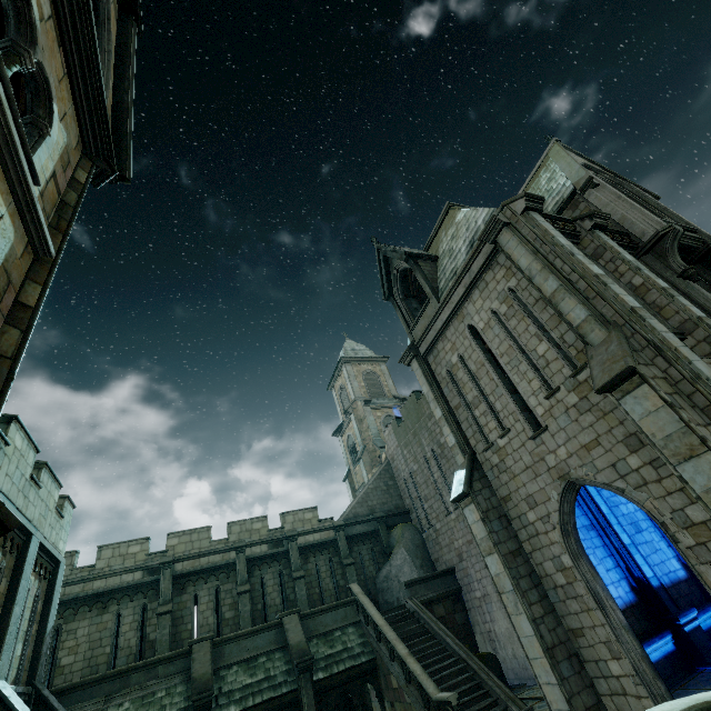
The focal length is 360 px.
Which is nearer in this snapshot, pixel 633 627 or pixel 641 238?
pixel 633 627

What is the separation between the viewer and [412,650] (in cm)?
1427

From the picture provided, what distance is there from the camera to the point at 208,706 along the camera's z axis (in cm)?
1182

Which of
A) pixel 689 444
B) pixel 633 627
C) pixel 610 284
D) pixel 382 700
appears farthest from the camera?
pixel 382 700

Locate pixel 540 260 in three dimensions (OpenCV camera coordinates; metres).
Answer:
(5.34, -2.74, 10.26)

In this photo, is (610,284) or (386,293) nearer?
(610,284)

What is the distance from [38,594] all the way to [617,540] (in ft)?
63.9

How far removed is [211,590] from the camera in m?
17.8

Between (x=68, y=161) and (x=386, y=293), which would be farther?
(x=386, y=293)

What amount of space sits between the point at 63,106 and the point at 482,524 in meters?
14.7

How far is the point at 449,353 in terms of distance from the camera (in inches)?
576

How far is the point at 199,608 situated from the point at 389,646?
9577mm

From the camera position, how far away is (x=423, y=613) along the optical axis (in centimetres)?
1627

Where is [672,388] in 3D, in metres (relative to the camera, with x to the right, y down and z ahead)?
(6.61, 0.68, 7.41)

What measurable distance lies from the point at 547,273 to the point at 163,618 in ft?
68.9

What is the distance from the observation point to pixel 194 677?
12602 mm

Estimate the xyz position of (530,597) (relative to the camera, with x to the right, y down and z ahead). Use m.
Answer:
(5.09, 7.03, 10.34)

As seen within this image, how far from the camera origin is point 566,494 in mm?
10141

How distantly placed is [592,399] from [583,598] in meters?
5.38

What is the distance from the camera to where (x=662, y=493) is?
26.1 ft

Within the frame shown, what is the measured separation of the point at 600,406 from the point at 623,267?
532 centimetres

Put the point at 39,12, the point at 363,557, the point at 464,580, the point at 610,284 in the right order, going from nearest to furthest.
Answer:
the point at 39,12 < the point at 610,284 < the point at 464,580 < the point at 363,557

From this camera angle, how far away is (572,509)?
10133 mm
